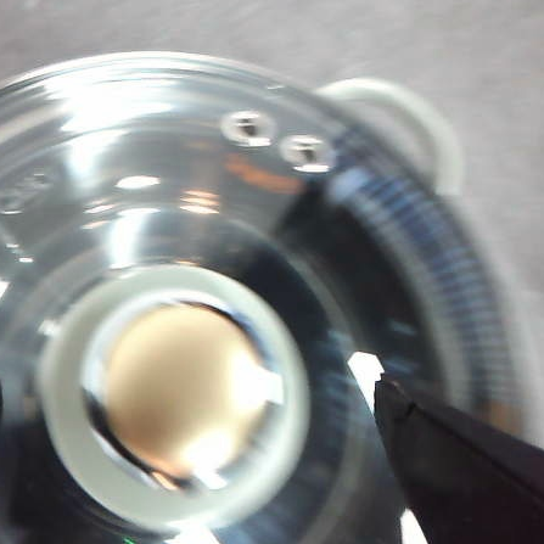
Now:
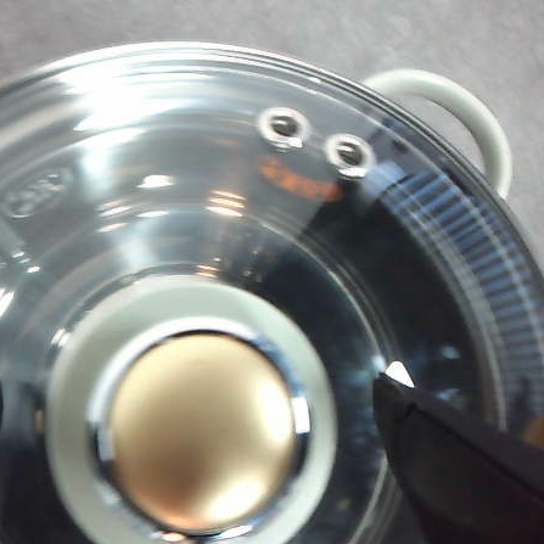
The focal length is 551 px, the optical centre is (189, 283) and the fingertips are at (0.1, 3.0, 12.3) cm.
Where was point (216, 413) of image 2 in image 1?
[197, 372]
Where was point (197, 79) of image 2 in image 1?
[167, 86]
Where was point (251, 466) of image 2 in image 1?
[227, 418]
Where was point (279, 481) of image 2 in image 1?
[250, 433]
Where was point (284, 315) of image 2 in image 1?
[259, 298]
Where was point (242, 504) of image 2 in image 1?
[219, 455]
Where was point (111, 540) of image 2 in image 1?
[107, 496]
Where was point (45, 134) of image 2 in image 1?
[30, 136]
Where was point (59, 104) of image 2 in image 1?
[41, 108]
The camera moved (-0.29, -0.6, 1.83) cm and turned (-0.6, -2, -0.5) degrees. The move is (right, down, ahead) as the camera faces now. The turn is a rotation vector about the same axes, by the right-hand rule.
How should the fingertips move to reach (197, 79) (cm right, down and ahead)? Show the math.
Match in image 1: (167, 86)
Lens distortion: small
Without the rotation = (167, 86) rotated by (0.6, 2, 0.5) degrees = (188, 80)
Parallax in x = 188 - 197 = -9 px, too small to triangulate
Depth by eye ≈ 19.4 cm
Right of the camera = (x - centre x) × depth / focal length = (197 - 189) × 19.4 / 551 = 0.3 cm
Down from the camera = (y - centre y) × depth / focal length = (79 - 283) × 19.4 / 551 = -7.2 cm
From the fingertips = (right, down, depth) - fingertips = (0.3, -7.2, 19.4) - (0.1, 3.0, 12.3) = (0.2, -10.2, 7.1) cm
Between the fingers? no
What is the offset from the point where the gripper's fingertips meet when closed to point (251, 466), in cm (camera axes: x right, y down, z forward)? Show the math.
Match in image 1: (227, 418)
Lens distortion: small
Without the rotation = (227, 418) rotated by (0.6, 2, 0.5) degrees = (245, 413)
Parallax in y = 413 - 466 = -53 px
Pixels from centre = 413 - 283 = 130 px
Depth = (focal length × move down - pixels from centre × move ahead) / parallax = (551 × (-0.6) - 130 × 1.83) / (-53) = (-330.6 - 237.9) / (-53) = -568.5 / (-53) = 10.7 cm
Right of the camera = (x - centre x) × depth / focal length = (251 - 189) × 10.7 / 551 = 1.2 cm
Down from the camera = (y - centre y) × depth / focal length = (466 - 283) × 10.7 / 551 = 3.6 cm
From the fingertips = (right, down, depth) - fingertips = (1.2, 3.6, 10.7) - (0.1, 3.0, 12.3) = (1.1, 0.6, -1.6) cm
Between the fingers? yes
